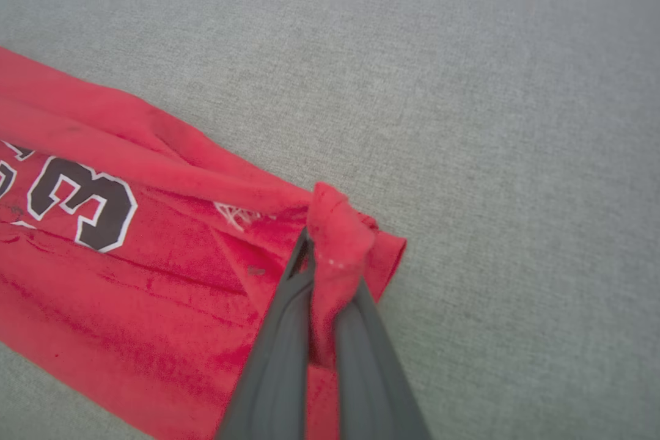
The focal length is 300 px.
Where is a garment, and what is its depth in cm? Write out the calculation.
Location: (115, 231)
Edges: (65, 383), (184, 123)
Size in the image = √((184 − 65)² + (383 − 123)²) = 286 px
Actual size ≈ 15.1 cm
Distance = focal length × actual size ÷ size in the image = 300 × 15.1 ÷ 286 = 15.8 cm
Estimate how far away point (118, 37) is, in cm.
22.8
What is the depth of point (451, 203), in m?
0.155
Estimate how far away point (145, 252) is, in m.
0.156
